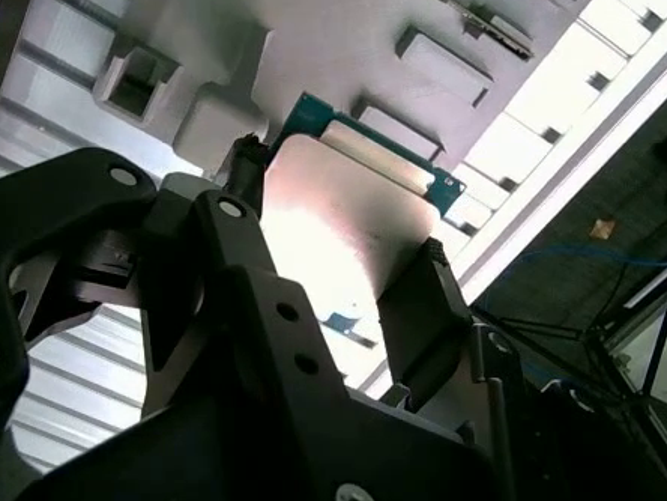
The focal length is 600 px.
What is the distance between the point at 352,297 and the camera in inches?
6.13

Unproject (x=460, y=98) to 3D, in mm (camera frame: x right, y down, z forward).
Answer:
(74, -89, 358)

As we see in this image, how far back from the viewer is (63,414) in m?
0.49

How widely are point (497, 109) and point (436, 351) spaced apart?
0.27 m

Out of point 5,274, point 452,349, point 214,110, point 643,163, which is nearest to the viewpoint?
point 5,274

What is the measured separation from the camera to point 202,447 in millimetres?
69

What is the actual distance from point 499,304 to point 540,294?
3.85 inches

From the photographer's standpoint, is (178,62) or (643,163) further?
(643,163)

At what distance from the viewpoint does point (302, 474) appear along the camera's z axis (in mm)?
63

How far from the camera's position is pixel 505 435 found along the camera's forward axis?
0.09m

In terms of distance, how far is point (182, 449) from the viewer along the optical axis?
0.222ft

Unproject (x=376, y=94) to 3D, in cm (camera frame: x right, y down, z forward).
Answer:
(2.5, -9.2, 35.6)

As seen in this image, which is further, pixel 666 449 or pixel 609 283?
pixel 609 283

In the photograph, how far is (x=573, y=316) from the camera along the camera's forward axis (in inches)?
60.05

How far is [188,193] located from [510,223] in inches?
13.06

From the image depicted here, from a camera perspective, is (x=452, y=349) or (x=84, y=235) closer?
(x=84, y=235)

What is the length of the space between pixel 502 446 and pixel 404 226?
7.4 cm

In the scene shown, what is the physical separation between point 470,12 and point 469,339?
256mm

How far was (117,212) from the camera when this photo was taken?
0.327ft

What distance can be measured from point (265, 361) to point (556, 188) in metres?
0.37

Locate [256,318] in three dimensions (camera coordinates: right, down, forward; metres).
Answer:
(-0.011, 0.009, 0.083)

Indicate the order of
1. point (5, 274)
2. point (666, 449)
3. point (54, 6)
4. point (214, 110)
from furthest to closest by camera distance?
point (666, 449)
point (54, 6)
point (214, 110)
point (5, 274)

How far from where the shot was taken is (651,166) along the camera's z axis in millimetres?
1322
